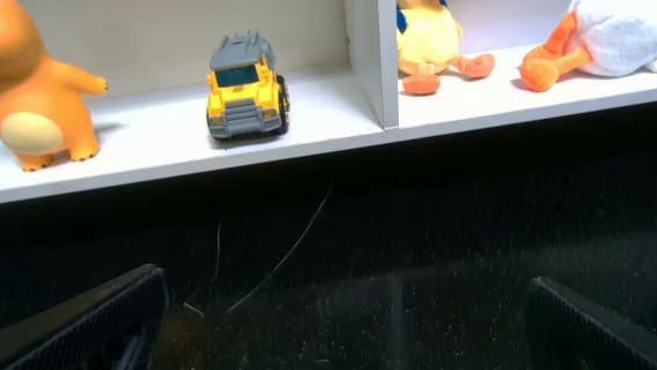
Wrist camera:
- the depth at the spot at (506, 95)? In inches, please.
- 13.3 in
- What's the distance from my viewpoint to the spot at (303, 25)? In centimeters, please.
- 42.7 cm
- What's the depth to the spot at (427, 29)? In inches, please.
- 14.2 in
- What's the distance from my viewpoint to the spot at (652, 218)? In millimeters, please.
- 311 mm
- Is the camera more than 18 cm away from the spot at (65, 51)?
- Yes
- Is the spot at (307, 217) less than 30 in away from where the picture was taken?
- Yes
